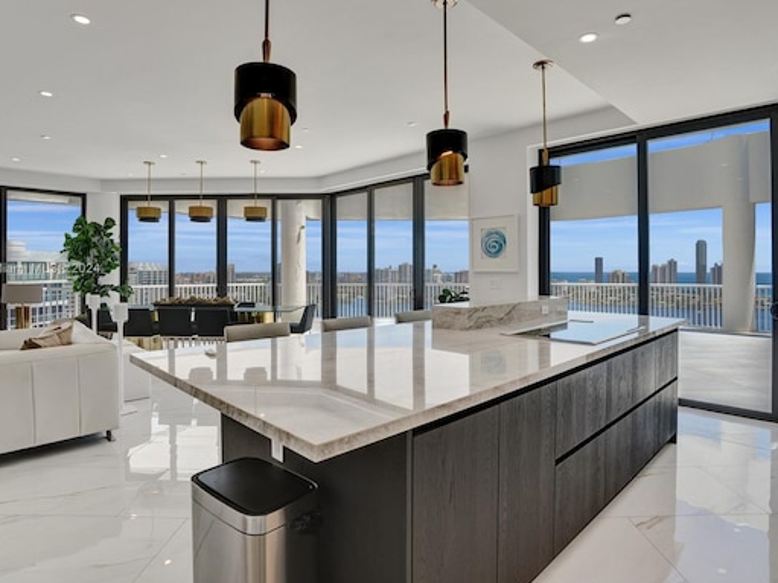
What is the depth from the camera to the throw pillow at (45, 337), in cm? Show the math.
Edges: (23, 341), (72, 334)
True size parallel to the image plane: about 36.9 cm
Apparent size = sqrt((72 - 23)^2 + (341 - 334)^2) = 49 px
Focal length: about 490 px
Depth = focal length * true size / apparent size = 490 * 36.9 / 49 = 369.0 cm
